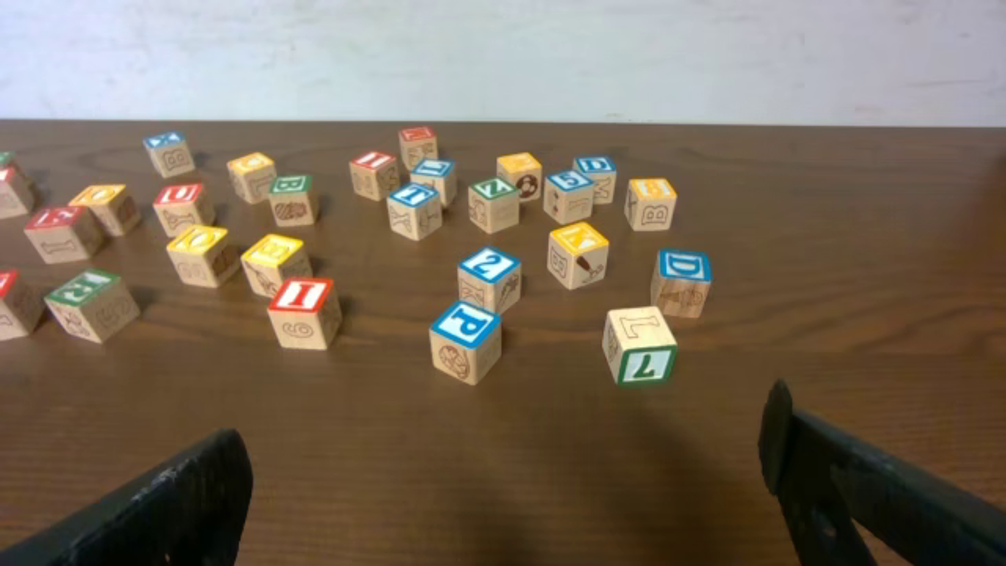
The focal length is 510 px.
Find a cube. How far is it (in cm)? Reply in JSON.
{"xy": [491, 269], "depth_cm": 31.8}
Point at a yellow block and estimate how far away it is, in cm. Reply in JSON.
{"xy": [577, 236], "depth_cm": 34.6}
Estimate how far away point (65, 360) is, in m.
0.299
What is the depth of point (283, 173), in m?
0.481
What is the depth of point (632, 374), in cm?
28.0
